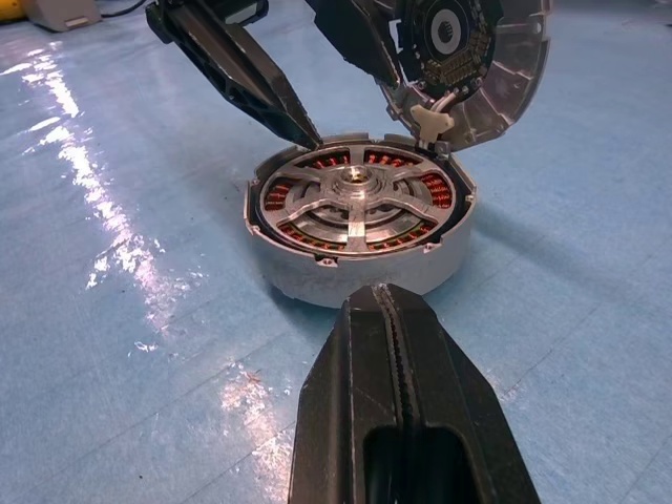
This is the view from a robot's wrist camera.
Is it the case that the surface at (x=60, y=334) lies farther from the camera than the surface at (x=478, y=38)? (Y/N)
Y
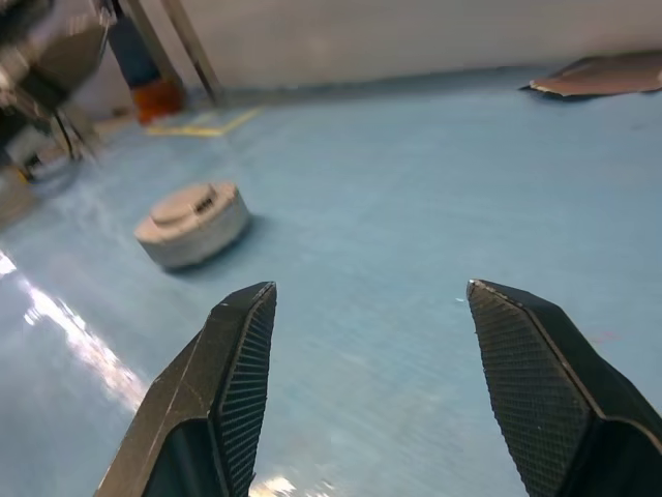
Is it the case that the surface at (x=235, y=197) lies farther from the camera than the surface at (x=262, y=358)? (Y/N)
Y
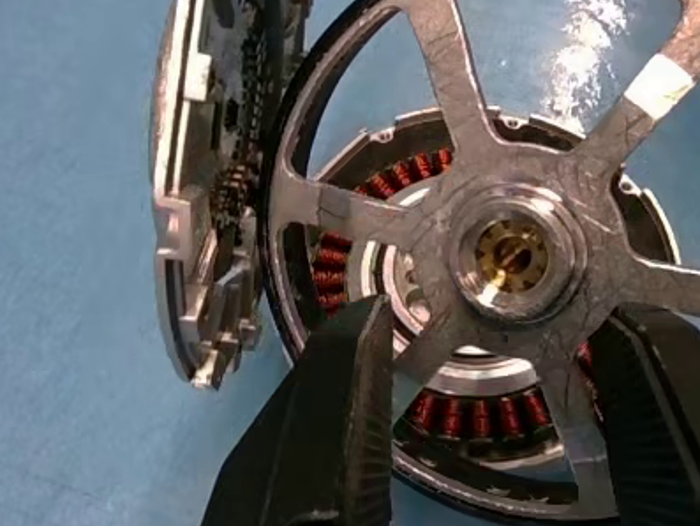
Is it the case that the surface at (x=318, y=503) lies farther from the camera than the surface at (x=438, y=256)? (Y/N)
N
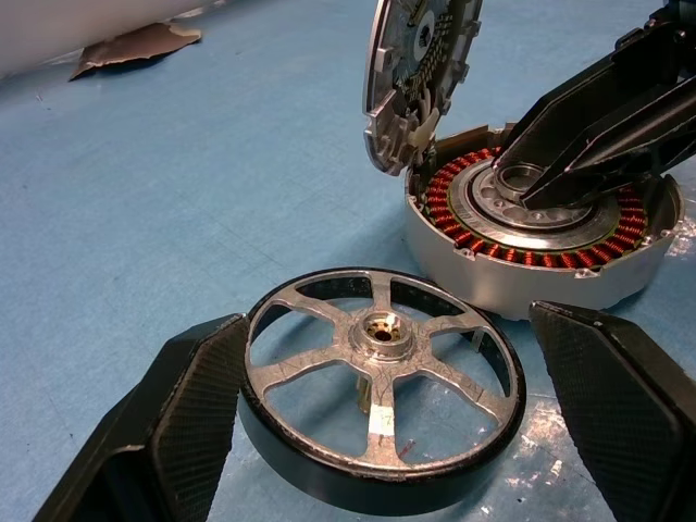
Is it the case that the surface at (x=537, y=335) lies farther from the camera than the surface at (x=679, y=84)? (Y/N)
N
